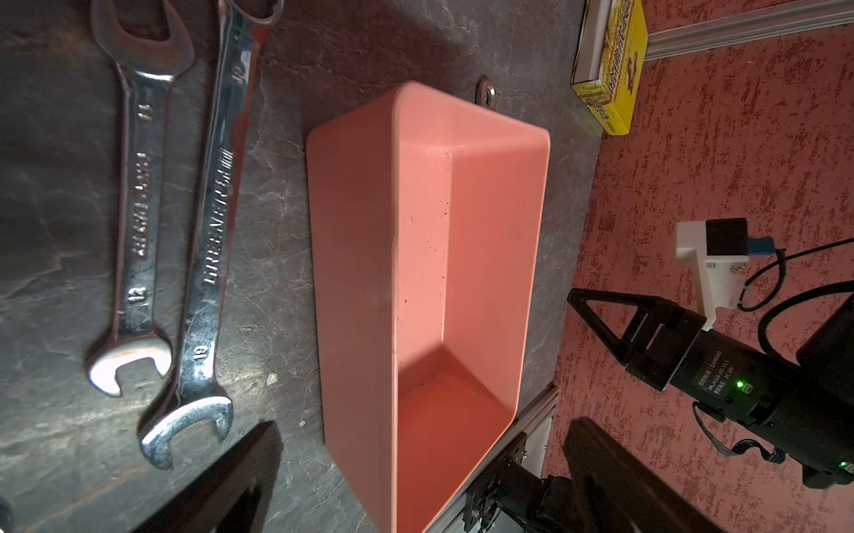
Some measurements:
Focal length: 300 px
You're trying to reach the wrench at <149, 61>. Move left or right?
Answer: left
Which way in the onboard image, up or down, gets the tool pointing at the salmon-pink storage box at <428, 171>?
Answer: up
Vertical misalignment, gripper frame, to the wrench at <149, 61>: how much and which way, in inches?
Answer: 4.0 up
